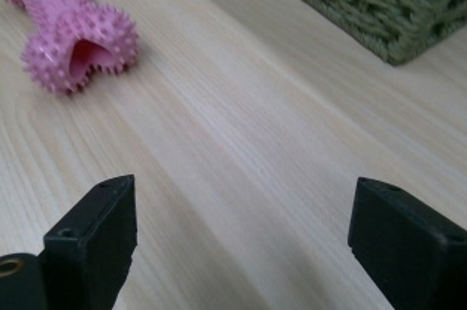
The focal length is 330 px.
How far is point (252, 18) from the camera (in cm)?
19.2
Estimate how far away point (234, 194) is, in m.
0.143
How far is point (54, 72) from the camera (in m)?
0.153
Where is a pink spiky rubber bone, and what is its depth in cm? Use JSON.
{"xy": [82, 40], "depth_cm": 16.5}
